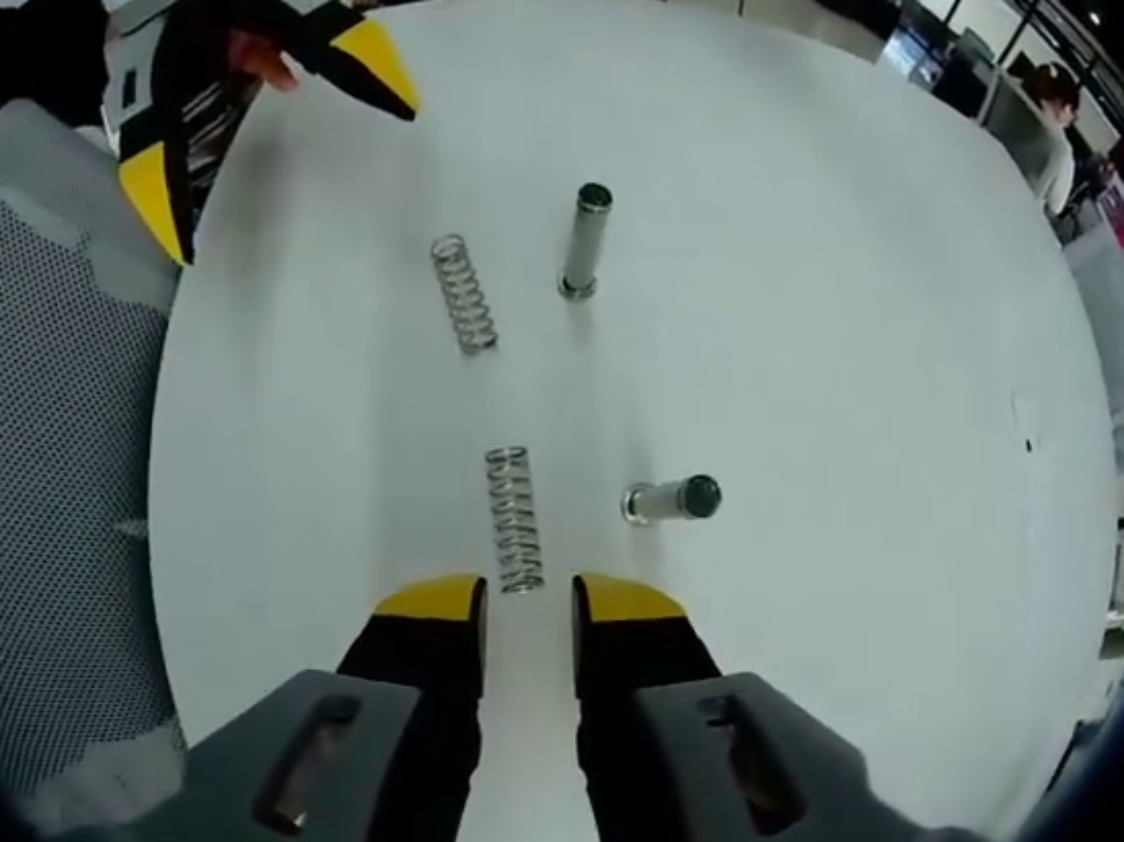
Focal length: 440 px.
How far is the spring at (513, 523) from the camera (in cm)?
16.2
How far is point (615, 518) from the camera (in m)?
0.152
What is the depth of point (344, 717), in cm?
5.2
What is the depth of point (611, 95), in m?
0.227
